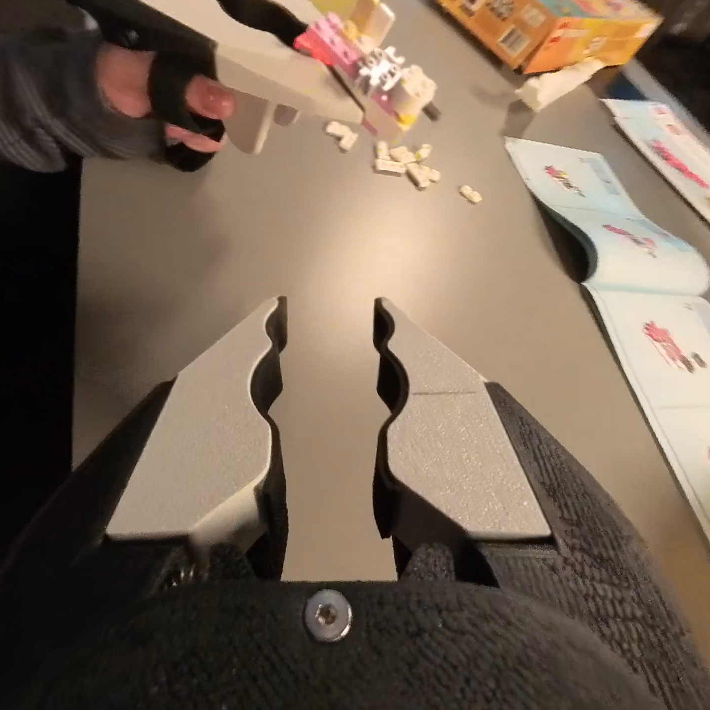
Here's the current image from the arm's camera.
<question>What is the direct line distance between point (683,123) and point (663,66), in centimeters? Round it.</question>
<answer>352 cm</answer>
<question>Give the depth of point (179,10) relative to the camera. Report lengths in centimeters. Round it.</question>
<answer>16 cm</answer>
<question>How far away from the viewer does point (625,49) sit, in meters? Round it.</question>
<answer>0.57 m</answer>
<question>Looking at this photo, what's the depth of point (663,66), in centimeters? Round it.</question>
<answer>300 cm</answer>
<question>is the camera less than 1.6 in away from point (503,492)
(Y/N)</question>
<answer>N</answer>
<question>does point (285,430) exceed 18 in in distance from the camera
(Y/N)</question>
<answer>N</answer>
